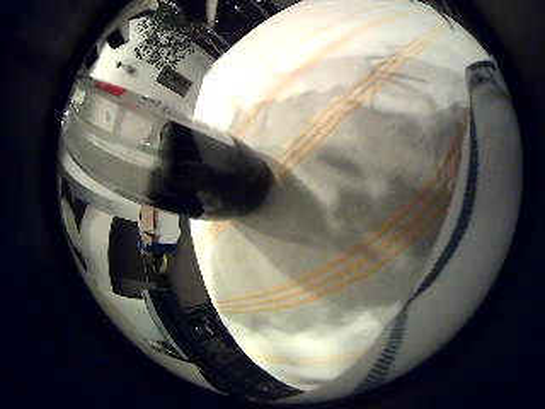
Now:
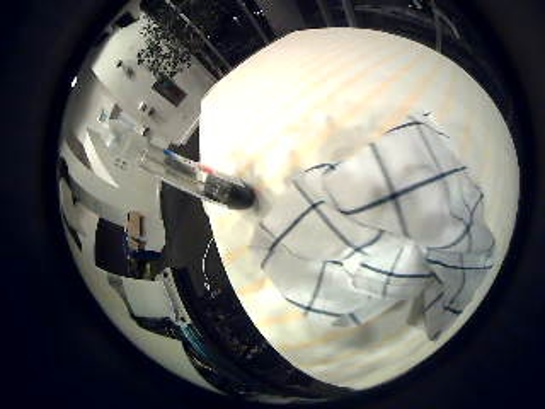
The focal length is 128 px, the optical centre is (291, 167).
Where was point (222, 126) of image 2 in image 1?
[218, 85]
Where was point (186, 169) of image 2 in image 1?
moved
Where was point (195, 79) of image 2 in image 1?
[198, 65]
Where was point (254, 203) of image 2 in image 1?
[267, 201]
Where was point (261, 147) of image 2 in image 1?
[279, 80]
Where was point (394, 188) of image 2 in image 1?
moved
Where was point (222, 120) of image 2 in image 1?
[219, 79]
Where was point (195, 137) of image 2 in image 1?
hidden
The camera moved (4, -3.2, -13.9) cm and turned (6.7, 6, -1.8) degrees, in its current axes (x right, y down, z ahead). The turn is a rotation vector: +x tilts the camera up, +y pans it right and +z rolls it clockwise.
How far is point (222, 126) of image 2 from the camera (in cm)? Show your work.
Same point in image 1: (218, 85)
Lens distortion: too large to triangulate
Estimated depth ~ 37.9 cm
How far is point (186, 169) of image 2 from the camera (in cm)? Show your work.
Same point in image 1: it moved, so can't triangulate
Estimated depth ~ 12.4 cm
